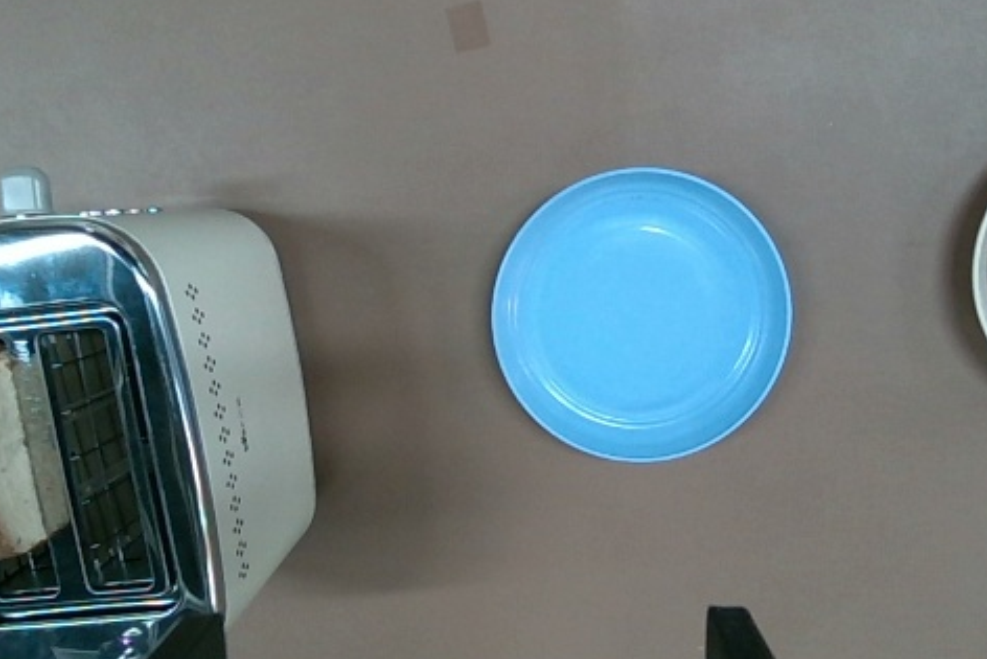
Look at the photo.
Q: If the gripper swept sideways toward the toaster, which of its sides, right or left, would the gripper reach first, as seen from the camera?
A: Right
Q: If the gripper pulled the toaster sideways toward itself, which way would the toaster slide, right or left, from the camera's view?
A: Right
